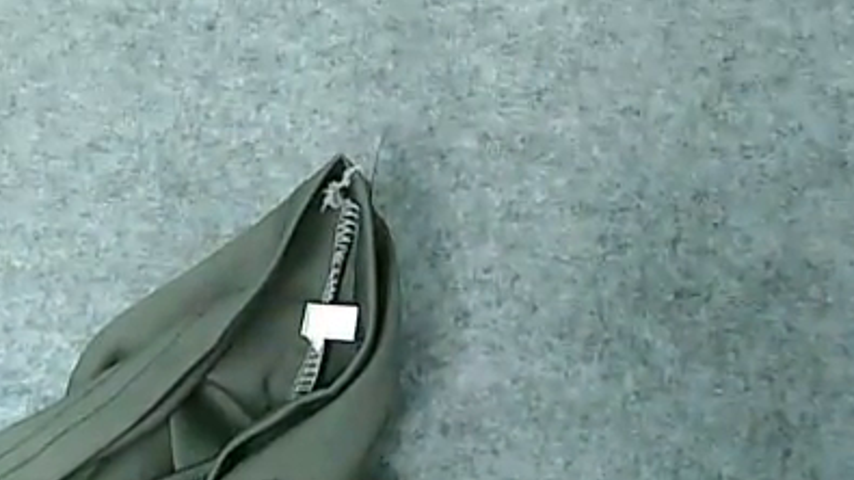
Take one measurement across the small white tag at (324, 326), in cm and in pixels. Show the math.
True size ≈ 1.8 cm
Opposite edges: (301, 326), (357, 326)
Size in pixels = 357 − 301 = 56 px
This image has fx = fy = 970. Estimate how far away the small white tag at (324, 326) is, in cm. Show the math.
Distance = focal length × true size / size in pixels = 970 × 1.8 / 56 = 31.2 cm
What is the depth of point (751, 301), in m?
0.319
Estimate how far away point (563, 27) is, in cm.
34.9
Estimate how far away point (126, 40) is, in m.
0.369
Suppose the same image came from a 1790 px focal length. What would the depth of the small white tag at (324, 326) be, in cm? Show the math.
Distance = focal length × true size / size in pixels = 1790 × 1.8 / 56 = 57.5 cm
